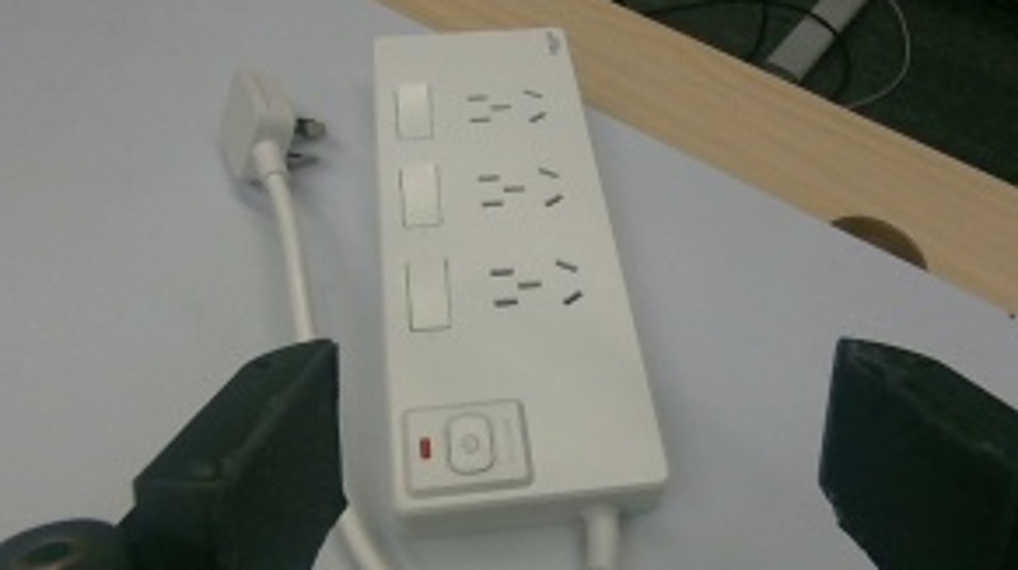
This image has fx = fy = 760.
Operator: If you tore the picture into two strips with a vertical tear separating the white power strip from the plug, which strip would the plug be on, the right or left strip?
1. right
2. left
Robot: 2
Operator: If a gripper meant to grasp the rightmost of the white power strip or the plug in the image slipped onto the other one, which did it end up grasping?
1. the plug
2. the white power strip
Robot: 1
